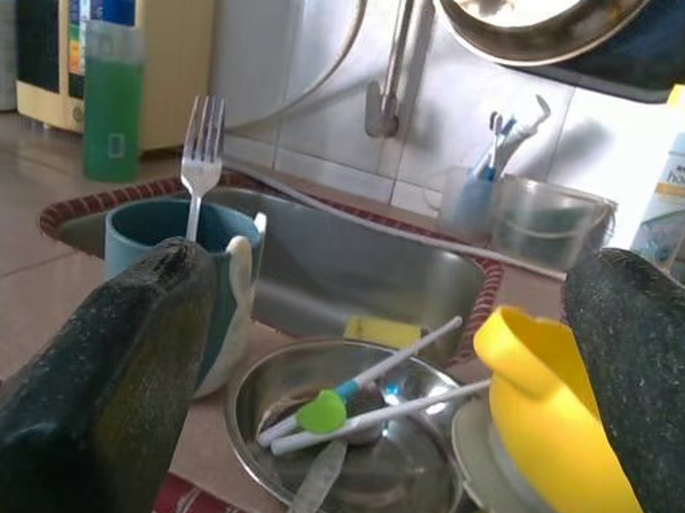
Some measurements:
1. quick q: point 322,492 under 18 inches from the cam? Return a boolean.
True
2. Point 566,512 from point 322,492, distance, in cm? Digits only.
10.0
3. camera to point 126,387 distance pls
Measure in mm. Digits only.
63
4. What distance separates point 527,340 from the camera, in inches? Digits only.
10.1
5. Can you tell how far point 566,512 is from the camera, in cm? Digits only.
21.6
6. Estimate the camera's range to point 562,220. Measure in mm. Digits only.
573
